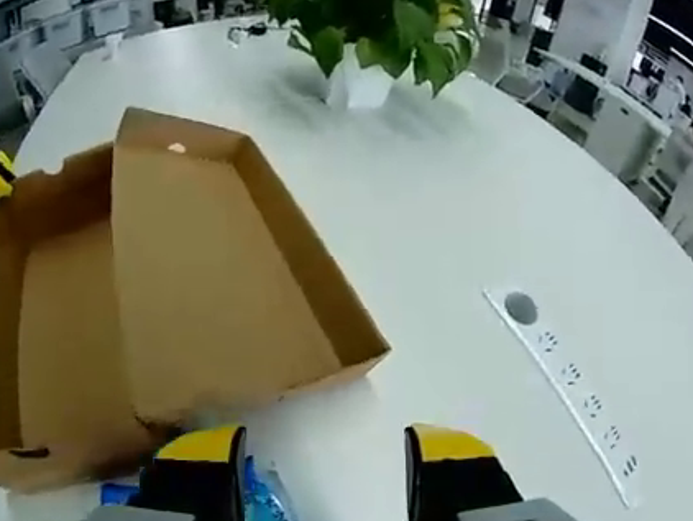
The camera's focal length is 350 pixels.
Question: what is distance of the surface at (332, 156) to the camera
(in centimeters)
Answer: Approx. 45.7 centimeters.

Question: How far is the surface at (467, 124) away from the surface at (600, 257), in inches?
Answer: Approx. 13.9 inches.

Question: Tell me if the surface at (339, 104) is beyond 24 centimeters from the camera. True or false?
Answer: True.

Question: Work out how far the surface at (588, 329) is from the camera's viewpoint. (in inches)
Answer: Approx. 12.3 inches.

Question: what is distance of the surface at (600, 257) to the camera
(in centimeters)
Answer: Approx. 40.2 centimeters.

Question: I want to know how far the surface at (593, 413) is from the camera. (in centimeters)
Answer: Approx. 24.7 centimeters.

